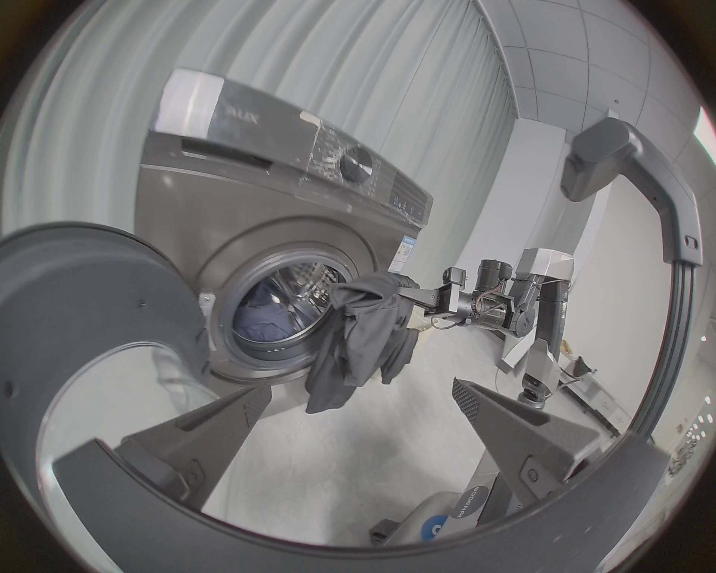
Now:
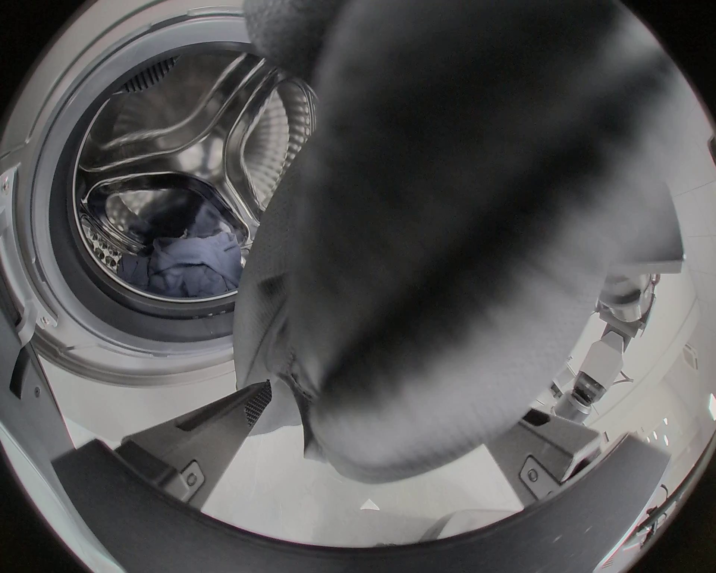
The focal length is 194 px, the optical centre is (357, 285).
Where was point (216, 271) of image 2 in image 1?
[278, 327]
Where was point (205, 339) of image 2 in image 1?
[278, 360]
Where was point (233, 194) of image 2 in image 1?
[280, 280]
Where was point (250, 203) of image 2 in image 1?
[290, 283]
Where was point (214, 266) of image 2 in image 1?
[277, 324]
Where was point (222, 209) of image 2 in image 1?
[273, 288]
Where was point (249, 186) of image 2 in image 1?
[289, 274]
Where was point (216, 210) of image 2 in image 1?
[270, 288]
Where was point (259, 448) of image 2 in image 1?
[297, 444]
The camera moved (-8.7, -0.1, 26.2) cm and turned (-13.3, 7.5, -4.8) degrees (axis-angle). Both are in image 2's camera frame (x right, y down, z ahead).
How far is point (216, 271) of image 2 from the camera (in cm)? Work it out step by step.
Same point in image 1: (278, 327)
Lens distortion: too large to triangulate
Depth by eye ≈ 27.9 cm
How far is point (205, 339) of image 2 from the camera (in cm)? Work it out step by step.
Same point in image 1: (278, 360)
Lens distortion: too large to triangulate
Depth by eye ≈ 20.0 cm
